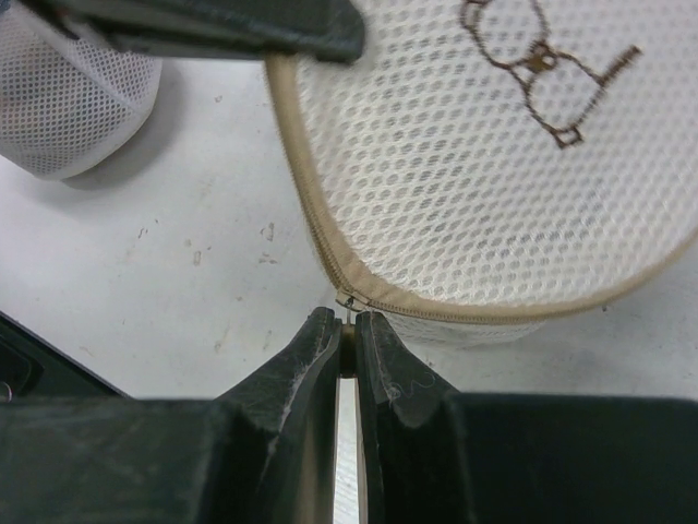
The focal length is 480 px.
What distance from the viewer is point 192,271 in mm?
356

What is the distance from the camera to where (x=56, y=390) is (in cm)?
35.7

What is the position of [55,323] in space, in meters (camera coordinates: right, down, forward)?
(-0.236, 0.049, 0.381)

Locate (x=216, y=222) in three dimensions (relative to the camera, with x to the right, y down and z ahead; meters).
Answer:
(-0.101, -0.030, 0.364)

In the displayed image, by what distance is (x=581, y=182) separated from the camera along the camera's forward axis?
14.5 centimetres

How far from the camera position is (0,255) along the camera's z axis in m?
0.427

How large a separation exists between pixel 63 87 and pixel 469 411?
40.2cm

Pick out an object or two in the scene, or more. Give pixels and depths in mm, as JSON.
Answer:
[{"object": "bag", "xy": [508, 164], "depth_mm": 143}, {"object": "zipper", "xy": [317, 234], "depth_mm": 144}]

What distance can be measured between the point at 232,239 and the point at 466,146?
0.804ft

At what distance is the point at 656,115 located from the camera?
14.1cm

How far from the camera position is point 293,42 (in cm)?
13.2

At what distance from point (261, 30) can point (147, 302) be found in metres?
0.280

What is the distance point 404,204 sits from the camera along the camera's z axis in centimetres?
14.3

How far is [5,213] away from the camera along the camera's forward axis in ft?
1.454

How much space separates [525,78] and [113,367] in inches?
13.24

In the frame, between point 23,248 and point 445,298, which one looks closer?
point 445,298

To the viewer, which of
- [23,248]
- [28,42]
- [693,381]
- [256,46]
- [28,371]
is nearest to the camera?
[256,46]

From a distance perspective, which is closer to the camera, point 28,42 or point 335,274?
point 335,274
